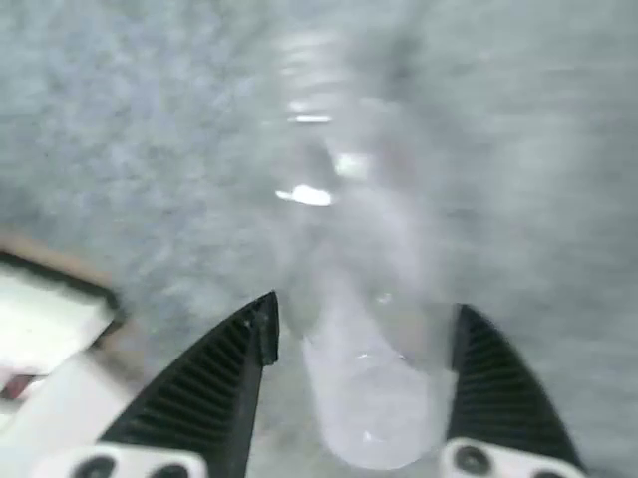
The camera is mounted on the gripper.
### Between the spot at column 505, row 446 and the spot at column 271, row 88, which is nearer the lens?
The spot at column 505, row 446.

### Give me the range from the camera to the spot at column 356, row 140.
118 mm.

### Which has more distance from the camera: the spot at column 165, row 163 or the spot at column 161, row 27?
The spot at column 165, row 163.

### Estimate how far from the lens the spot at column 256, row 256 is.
145 mm.

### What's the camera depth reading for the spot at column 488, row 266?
128 mm.

